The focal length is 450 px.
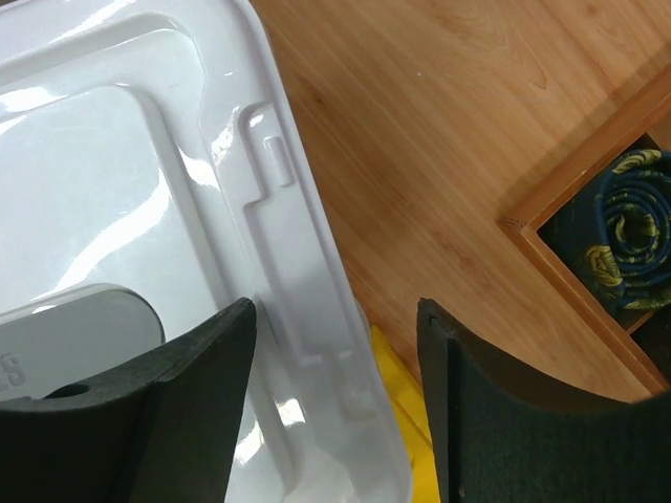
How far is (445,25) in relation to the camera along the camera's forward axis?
11.00 inches

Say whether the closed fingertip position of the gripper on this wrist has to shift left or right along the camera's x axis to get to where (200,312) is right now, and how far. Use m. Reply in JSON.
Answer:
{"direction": "left", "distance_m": 0.043}

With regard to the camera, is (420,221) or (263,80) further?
(420,221)

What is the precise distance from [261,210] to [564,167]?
218mm

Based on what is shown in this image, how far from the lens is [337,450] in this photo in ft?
0.48

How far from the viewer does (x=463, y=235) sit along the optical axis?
29.8 cm

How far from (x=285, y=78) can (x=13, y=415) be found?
0.28 metres

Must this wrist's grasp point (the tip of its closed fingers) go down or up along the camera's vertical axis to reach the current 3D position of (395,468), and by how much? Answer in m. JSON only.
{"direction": "down", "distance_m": 0.052}

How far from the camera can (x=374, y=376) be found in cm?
14.2

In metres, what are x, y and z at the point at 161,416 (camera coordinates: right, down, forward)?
(-0.029, 0.028, 0.077)

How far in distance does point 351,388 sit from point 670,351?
192 millimetres

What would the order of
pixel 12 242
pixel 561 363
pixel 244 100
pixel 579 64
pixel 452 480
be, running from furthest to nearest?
pixel 561 363 > pixel 579 64 > pixel 12 242 > pixel 244 100 > pixel 452 480

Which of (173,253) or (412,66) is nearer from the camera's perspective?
(173,253)

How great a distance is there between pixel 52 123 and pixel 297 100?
173 millimetres

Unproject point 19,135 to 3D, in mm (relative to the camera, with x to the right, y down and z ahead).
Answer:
(-98, -36, 142)

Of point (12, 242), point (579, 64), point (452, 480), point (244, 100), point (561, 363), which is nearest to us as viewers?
point (452, 480)

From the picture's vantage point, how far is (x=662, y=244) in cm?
25.0

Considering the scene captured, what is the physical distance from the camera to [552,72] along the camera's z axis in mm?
280

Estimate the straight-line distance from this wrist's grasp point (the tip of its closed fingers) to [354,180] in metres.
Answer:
0.16

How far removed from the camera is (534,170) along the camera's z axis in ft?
0.95

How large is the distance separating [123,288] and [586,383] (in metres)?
0.30

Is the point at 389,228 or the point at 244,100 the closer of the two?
the point at 244,100

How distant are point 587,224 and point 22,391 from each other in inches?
10.09

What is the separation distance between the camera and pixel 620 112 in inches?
10.80

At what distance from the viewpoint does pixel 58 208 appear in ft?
0.47

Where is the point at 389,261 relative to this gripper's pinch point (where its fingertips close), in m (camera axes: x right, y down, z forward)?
(0.037, -0.012, 0.154)

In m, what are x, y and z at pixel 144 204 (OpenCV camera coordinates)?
(-0.059, -0.014, 0.141)
